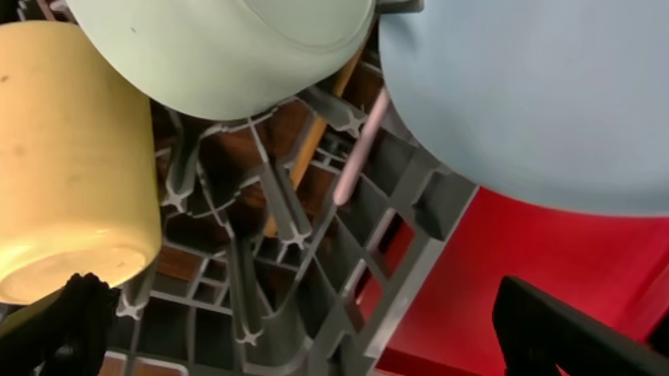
Q: What's the remaining forward stroke to the wooden chopstick at (303, 161)? Report lengths in m.
A: 0.131
Q: If the gripper were to line up with the pale green bowl at (217, 7), would it shift left or right?
A: left
Q: Where do I need to move, side to side and up and down, to be pointing at the yellow cup at (44, 155)? Report lengths in m. Positive means right and up.
A: [-0.077, 0.020]
Q: I'm the arm. In my wrist camera, how far is the pale green bowl at (217, 7) above or below where I'm pointing? Report lengths in m. Count up as positive.
A: 0.061
